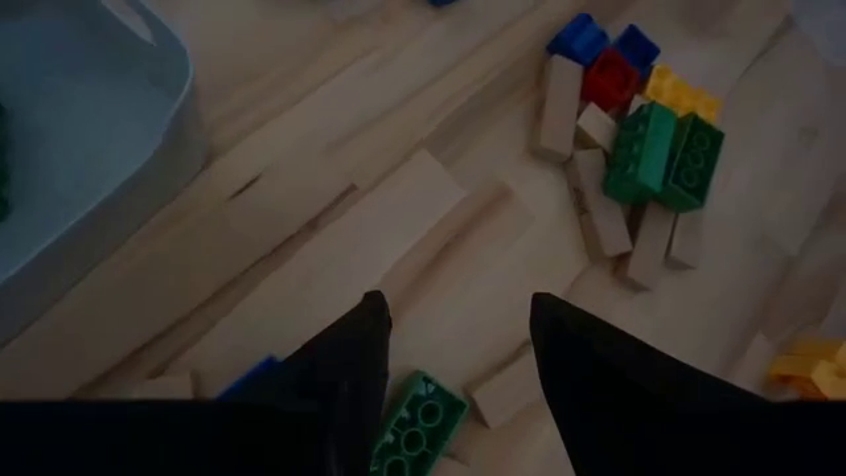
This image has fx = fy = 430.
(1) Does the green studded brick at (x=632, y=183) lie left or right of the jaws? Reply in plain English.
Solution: With respect to the fingers, the green studded brick at (x=632, y=183) is located on the right.
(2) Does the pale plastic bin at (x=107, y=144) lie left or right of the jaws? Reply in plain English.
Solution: With respect to the fingers, the pale plastic bin at (x=107, y=144) is located on the left.
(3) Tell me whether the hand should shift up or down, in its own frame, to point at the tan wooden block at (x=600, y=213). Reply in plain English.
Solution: To aim directly at the tan wooden block at (x=600, y=213), the end effector must shift, in its own frame, down.
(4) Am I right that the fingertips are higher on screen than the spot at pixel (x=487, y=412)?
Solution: Yes.
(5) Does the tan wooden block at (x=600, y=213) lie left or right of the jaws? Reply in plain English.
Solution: With respect to the fingers, the tan wooden block at (x=600, y=213) is located on the right.
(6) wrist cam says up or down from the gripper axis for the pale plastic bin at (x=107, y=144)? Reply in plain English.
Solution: Pointing the TCP at the pale plastic bin at (x=107, y=144) means moving it in the image up.
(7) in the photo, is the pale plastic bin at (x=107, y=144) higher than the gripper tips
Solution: Yes.
